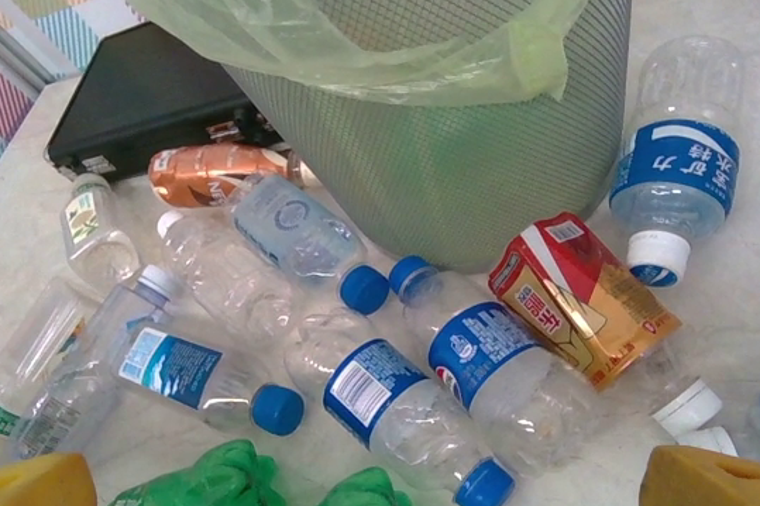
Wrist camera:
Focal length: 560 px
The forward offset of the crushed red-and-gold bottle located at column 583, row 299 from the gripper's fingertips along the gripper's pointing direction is 18.6 cm.
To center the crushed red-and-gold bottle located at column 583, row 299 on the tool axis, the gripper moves 11.6 cm to the right and 6.8 cm down.
